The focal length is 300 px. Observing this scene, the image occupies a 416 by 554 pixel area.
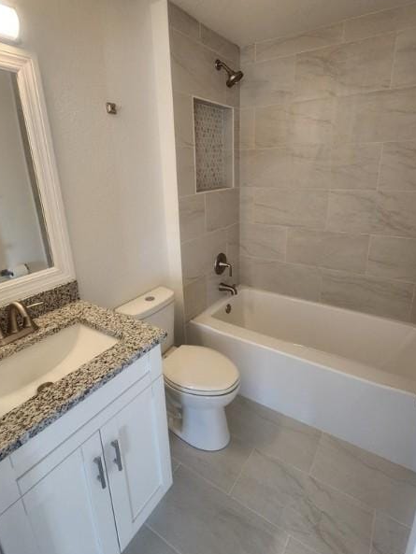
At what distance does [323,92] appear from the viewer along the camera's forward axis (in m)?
1.88

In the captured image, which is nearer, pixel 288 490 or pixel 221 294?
pixel 288 490

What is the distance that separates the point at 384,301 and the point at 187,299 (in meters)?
1.36

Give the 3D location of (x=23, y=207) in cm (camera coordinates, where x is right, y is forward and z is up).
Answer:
(-75, 122, 28)

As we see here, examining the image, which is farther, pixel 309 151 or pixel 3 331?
pixel 309 151

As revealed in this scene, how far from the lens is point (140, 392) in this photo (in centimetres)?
117

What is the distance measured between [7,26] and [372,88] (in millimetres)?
1858

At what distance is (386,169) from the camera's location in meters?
1.83

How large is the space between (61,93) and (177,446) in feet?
6.08

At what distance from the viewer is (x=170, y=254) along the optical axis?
198 centimetres

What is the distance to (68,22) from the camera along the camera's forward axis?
1.20 metres

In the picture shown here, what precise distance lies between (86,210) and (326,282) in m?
1.73

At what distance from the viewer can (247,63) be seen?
207 cm

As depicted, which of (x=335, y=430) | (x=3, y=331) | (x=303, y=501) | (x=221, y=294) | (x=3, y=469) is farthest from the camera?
(x=221, y=294)

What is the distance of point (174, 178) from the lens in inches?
69.7

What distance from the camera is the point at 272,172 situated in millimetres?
2224

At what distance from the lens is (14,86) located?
1.09 m

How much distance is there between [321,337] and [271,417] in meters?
0.76

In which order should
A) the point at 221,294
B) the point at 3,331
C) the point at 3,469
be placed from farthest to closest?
the point at 221,294
the point at 3,331
the point at 3,469

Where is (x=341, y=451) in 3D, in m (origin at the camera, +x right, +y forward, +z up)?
(0.72, 1.70, -0.93)

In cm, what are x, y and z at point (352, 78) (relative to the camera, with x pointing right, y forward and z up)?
(89, 176, 122)

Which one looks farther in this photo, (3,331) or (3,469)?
(3,331)

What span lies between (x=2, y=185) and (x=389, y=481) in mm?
2171
